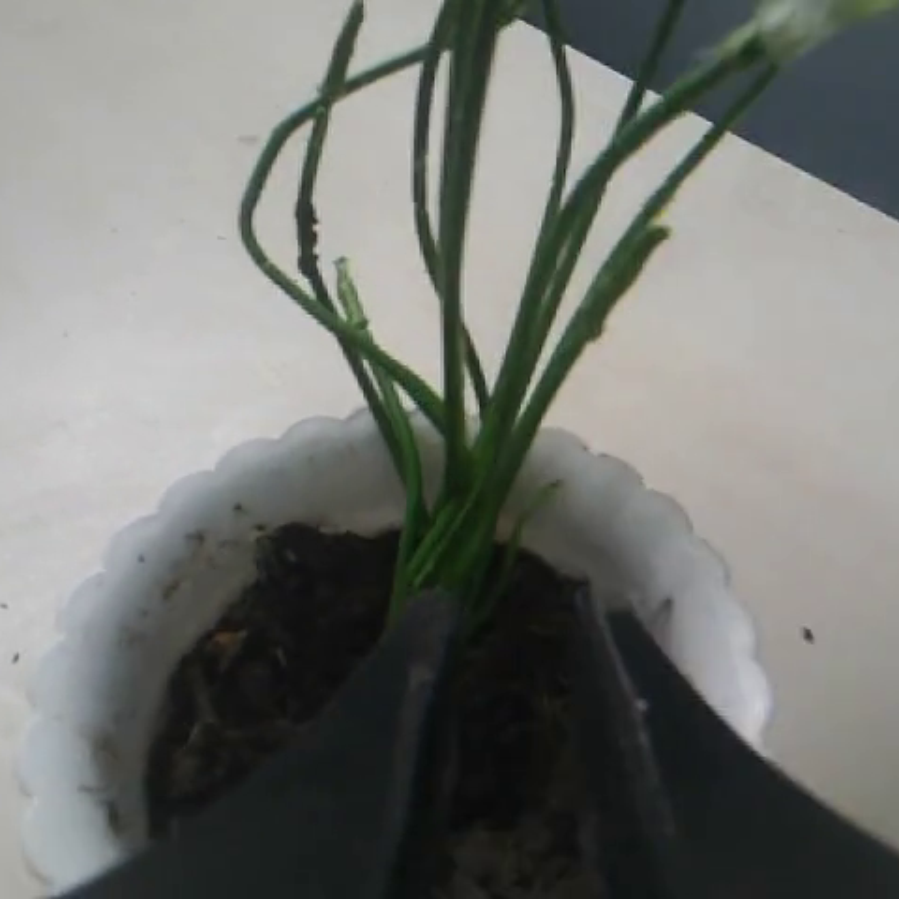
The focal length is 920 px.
Left or right: where is the dark soil at pixel (x=274, y=660) relative to the jaws? left
How far ahead of the fingertips, along the gripper's axis, is the dark soil at pixel (x=274, y=660) (cm)? Number only. 4.8
How far should the fingers shift up or down, in the wrist frame, to be in line with the dark soil at pixel (x=274, y=660) (cm)? Number only. Use signs: + is down. 3.4
